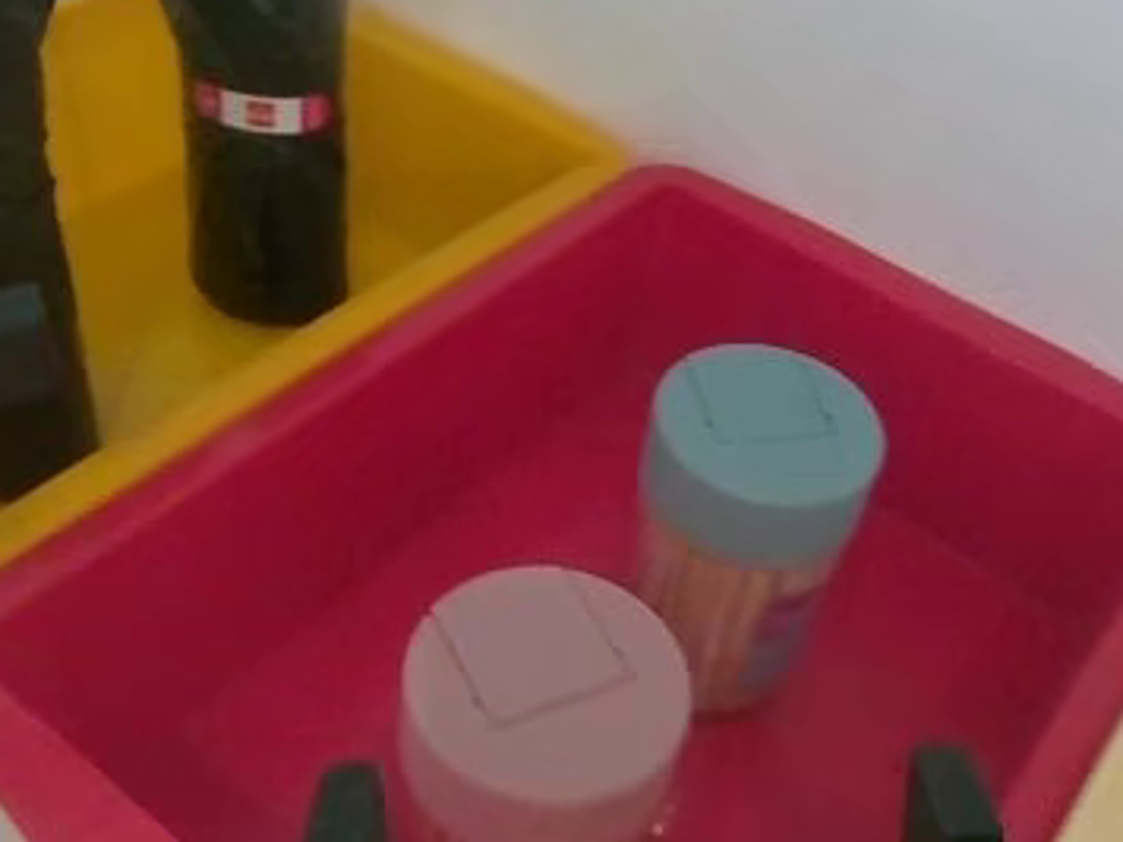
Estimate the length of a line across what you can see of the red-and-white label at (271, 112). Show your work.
Physical size ≈ 3.5 cm
Edge pixels: (195, 104), (330, 119)
Apparent size = √((330 − 195)² + (119 − 104)²) = 136 px
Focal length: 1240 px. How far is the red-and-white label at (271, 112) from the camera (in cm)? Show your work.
Distance = focal length × physical size ÷ apparent size = 1240 × 3.5 ÷ 136 = 31.9 cm
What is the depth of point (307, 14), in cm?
31.0
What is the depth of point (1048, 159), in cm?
29.1
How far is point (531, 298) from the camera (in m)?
0.313
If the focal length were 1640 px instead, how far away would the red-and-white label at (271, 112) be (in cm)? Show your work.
Distance = focal length × physical size ÷ apparent size = 1640 × 3.5 ÷ 136 = 42.2 cm
